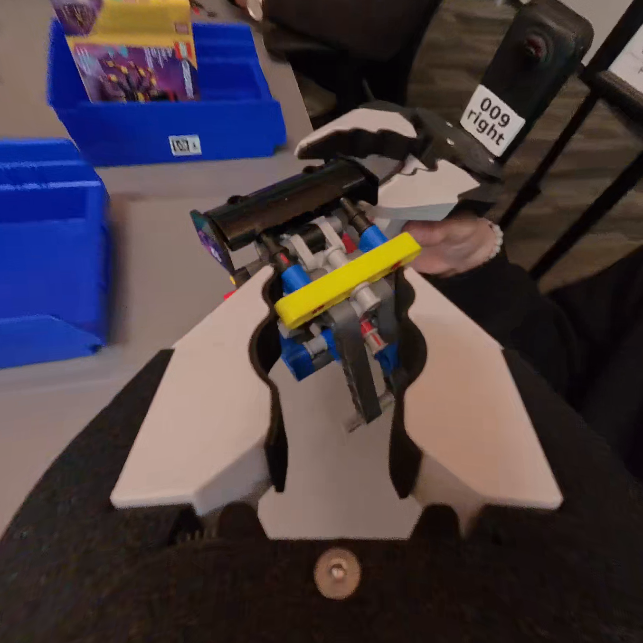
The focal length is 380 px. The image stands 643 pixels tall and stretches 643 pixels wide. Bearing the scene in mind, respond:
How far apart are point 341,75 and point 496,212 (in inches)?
42.24

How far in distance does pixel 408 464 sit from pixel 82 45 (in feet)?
1.942

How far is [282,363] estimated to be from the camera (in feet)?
1.379

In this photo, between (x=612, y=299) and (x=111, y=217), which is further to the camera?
(x=111, y=217)

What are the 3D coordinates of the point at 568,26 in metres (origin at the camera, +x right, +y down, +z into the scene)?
(0.134, -0.160, 0.194)

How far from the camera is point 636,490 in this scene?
0.062 meters

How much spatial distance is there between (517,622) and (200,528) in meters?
0.048

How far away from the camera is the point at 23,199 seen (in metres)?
0.437

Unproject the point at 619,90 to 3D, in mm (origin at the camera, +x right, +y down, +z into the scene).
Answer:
(377, -290, 450)

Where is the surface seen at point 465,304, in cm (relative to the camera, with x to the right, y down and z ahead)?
(17.1, -2.1, 43.7)

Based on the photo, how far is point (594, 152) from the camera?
2.027 meters

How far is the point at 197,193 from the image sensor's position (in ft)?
1.782

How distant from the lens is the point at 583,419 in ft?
1.150

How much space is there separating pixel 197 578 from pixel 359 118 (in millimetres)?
208

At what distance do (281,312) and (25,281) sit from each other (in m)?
0.436

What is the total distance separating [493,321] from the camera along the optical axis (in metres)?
0.433

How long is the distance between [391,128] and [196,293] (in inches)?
12.18

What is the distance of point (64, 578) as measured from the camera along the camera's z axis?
5.6cm

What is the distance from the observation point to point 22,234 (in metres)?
0.457
